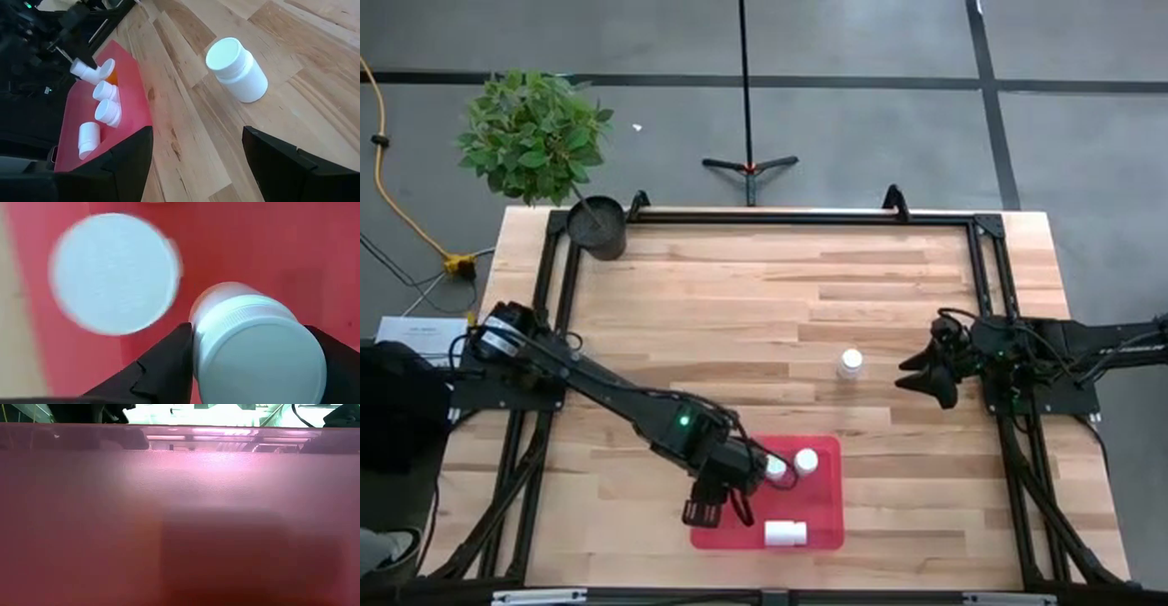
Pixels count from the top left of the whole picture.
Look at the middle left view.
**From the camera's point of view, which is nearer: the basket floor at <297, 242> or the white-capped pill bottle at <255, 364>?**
The white-capped pill bottle

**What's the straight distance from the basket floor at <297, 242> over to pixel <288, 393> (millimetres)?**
125 mm

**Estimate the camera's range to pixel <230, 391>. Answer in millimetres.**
79 mm

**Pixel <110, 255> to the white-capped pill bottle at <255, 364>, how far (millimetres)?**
69 mm

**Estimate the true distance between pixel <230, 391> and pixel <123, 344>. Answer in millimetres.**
123 mm

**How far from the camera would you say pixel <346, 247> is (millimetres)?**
176 mm

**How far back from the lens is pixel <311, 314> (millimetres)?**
185 mm

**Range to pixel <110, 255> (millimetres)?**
116 mm

